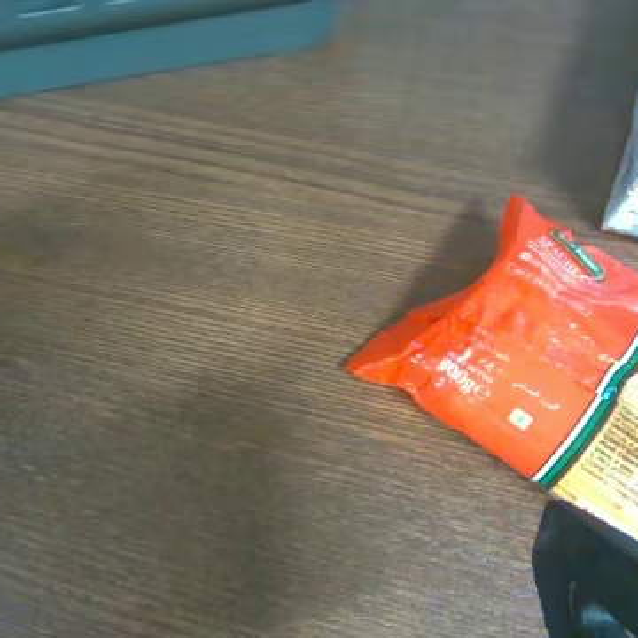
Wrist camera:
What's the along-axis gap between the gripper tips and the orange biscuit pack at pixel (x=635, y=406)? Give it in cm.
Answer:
Approx. 6.8 cm.
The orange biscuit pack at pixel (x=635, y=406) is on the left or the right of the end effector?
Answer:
Right.
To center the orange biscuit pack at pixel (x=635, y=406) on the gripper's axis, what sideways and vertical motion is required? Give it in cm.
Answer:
11.1 cm right; 2.1 cm down.
